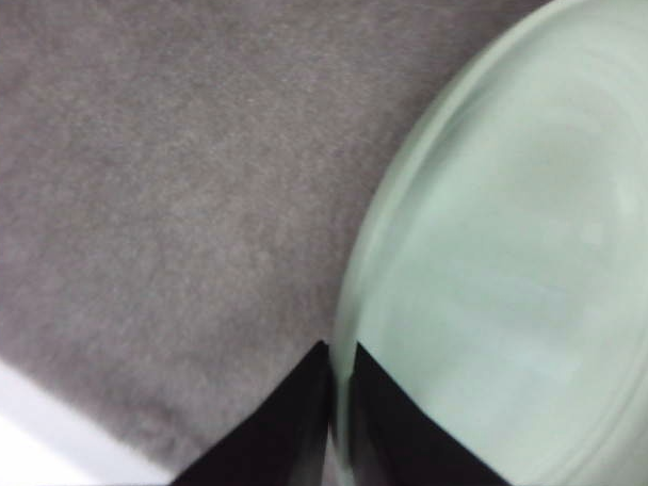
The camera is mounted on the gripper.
Depth of the green plate at (519, 275) from the viewer?
A) 9 cm
B) 62 cm
C) 32 cm
D) 17 cm
Answer: D) 17 cm
Less than 30 cm from the camera: is that where point (152, 210) is?
A) Yes
B) No
Answer: A) Yes
So how far away from us is point (263, 334) in this picture?
A) 19 cm
B) 38 cm
Answer: A) 19 cm
Please report the distance between the lens and point (637, 12).
A) 28 cm
B) 14 cm
C) 55 cm
Answer: B) 14 cm
Could you estimate how far point (630, 443) is from the camera?
A) 19 cm
B) 9 cm
C) 13 cm
Answer: A) 19 cm
Which has more distance from the camera: point (500, 101) or point (254, 261)?
A) point (254, 261)
B) point (500, 101)
Answer: A) point (254, 261)
